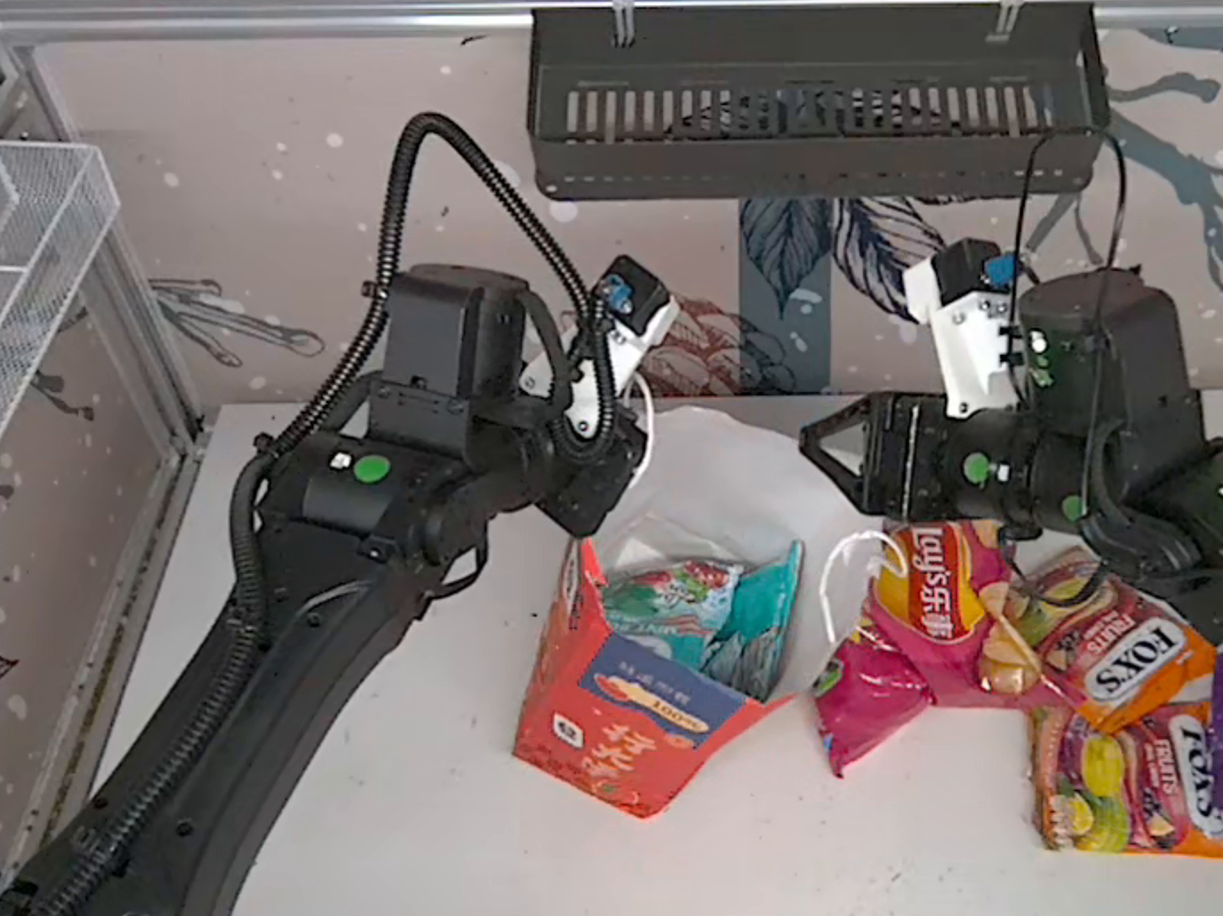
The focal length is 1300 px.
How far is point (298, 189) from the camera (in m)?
1.09
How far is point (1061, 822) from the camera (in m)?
0.94
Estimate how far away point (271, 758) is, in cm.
56.6
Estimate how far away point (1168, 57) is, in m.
1.01
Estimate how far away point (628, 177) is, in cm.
93.2
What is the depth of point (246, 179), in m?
1.09
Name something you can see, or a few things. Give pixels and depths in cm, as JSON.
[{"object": "black wire basket", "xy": [615, 113], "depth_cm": 95.1}]
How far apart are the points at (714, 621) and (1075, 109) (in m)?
0.46
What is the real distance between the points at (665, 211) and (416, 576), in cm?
64.5
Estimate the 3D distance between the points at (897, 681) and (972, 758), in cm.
9.2
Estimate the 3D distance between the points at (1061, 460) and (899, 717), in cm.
40.4
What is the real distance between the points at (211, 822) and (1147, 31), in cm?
88.4
